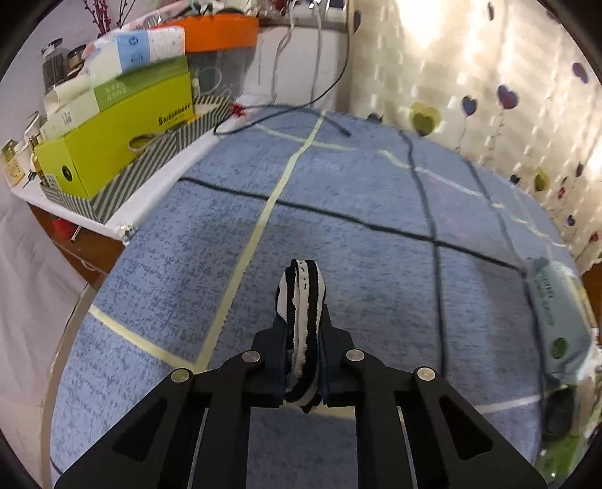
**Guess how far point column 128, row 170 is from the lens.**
I'd estimate 19.3 centimetres.

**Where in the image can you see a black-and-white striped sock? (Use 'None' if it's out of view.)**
column 301, row 297

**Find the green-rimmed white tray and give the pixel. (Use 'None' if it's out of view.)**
None

